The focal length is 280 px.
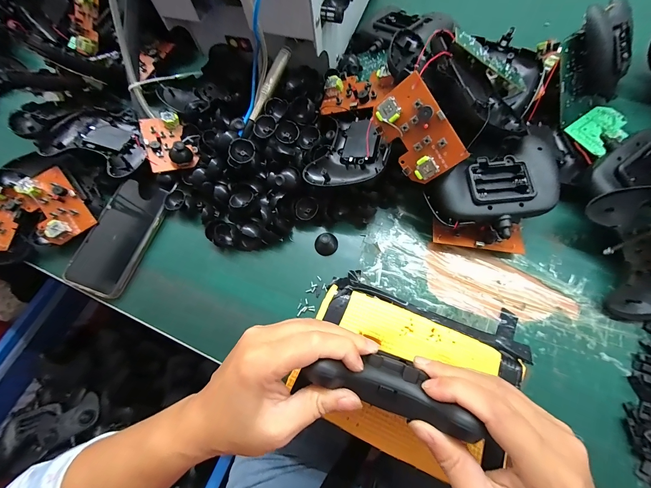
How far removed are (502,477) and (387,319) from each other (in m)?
0.137

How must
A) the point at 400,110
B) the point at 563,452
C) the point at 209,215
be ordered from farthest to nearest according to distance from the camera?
1. the point at 209,215
2. the point at 400,110
3. the point at 563,452

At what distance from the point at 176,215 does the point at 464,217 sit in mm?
347

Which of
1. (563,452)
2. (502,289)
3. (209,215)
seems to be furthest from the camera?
(209,215)

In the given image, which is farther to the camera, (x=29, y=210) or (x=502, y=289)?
(x=29, y=210)

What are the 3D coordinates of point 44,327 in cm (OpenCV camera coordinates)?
(-75.5, 22.5, 75.0)

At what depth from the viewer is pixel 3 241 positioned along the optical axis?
345 millimetres

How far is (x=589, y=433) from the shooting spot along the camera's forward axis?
24.5cm

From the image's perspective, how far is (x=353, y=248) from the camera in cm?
32.4

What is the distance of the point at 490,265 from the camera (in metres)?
0.304

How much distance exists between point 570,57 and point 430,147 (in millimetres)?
205

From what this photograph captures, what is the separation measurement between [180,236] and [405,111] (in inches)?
12.19

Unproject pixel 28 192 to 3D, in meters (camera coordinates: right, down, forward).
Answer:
(-0.362, -0.063, 0.340)

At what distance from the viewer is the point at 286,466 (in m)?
0.376

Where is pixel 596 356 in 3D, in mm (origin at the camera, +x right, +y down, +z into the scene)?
(257, 107, 264)

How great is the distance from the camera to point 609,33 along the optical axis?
293mm

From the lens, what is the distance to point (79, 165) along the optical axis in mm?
369

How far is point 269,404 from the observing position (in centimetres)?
17.5

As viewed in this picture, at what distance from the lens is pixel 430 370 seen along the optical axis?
0.197m

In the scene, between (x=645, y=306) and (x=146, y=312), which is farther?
(x=146, y=312)

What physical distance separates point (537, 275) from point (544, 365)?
0.089 metres

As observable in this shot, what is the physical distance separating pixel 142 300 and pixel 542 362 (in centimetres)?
44.1

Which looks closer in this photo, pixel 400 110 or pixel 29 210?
pixel 400 110
